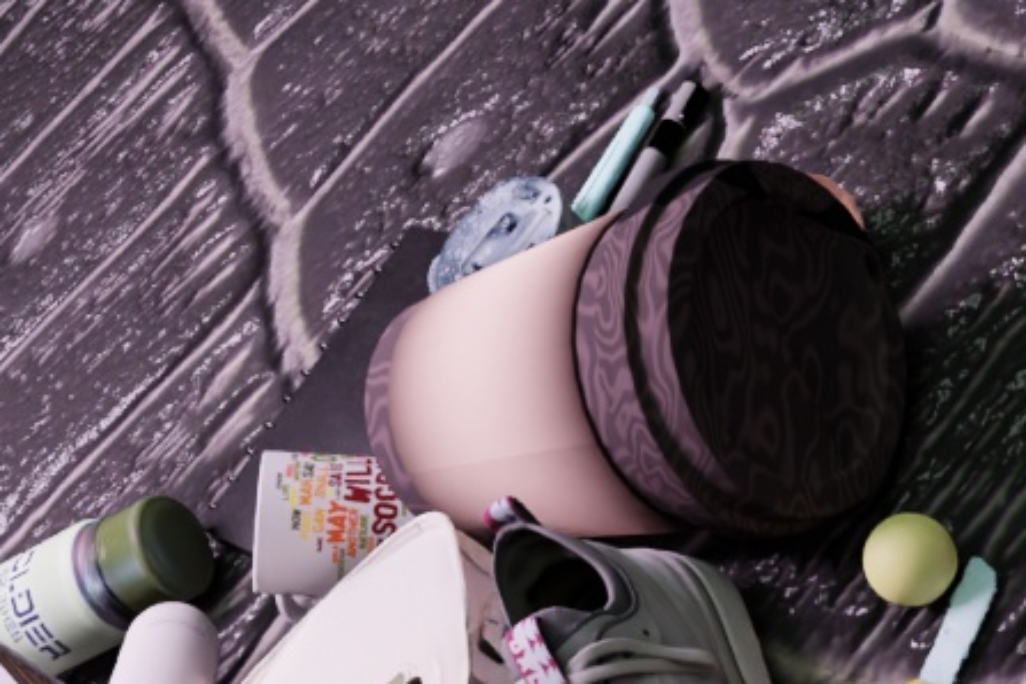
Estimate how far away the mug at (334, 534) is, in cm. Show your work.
Opposite edges: (253, 517), (408, 517)
Physical span: about 8.1 cm
Span in pixels = 408 - 253 = 155 px
Focal length: about 2110 px
Distance from the camera = focal length * physical span / span in pixels = 2110 * 8.1 / 155 = 110.3 cm
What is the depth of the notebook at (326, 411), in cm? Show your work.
Opposite edges: (442, 235), (224, 542)
Physical span: about 22.2 cm
Span in pixels = sqrt((442 - 224)^2 + (542 - 235)^2) = 377 px
Distance from the camera = focal length * physical span / span in pixels = 2110 * 22.2 / 377 = 124.2 cm
